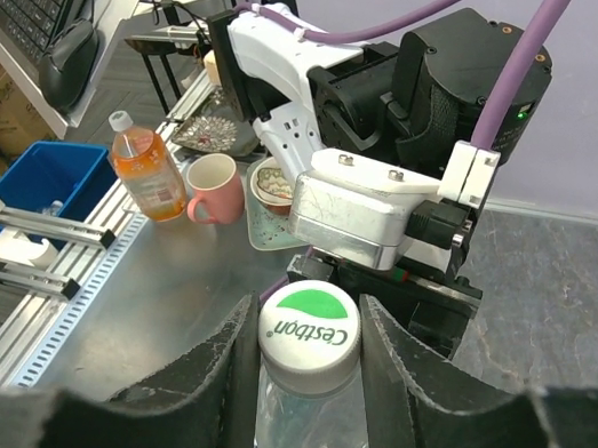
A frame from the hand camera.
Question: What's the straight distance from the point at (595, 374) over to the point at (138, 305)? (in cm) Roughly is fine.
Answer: I'd say 66 cm.

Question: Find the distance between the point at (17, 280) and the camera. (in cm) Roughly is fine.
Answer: About 77 cm.

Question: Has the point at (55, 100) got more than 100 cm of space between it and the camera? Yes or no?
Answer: no

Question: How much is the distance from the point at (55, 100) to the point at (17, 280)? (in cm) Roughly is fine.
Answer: I'd say 40 cm.

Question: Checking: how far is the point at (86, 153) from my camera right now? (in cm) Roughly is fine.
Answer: Depth: 158 cm.

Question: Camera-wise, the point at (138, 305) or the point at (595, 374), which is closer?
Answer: the point at (595, 374)

